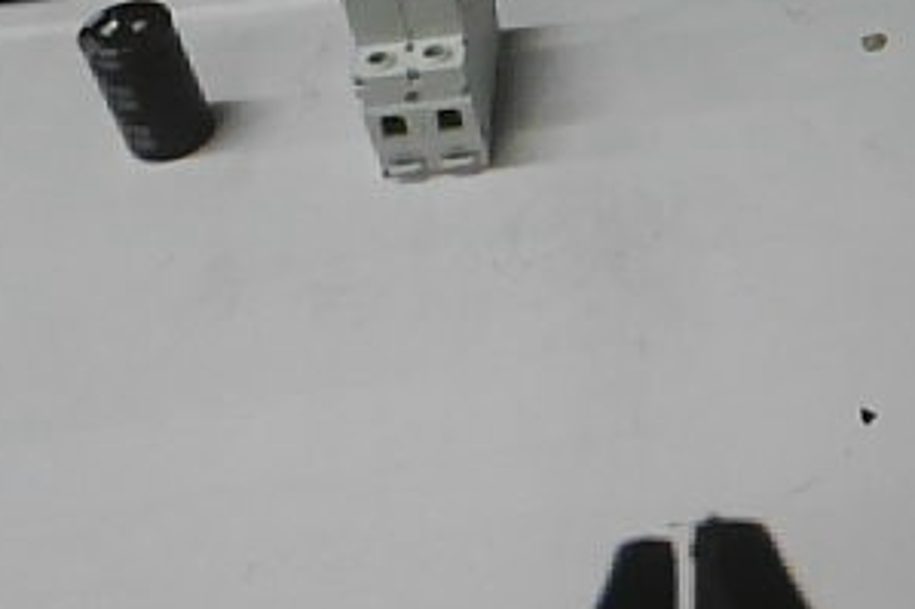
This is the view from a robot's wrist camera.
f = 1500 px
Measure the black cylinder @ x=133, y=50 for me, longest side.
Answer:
52 mm
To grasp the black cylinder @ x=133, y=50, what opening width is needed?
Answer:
29 mm
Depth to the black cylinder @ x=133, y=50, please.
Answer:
481 mm
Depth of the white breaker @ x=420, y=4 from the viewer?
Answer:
462 mm
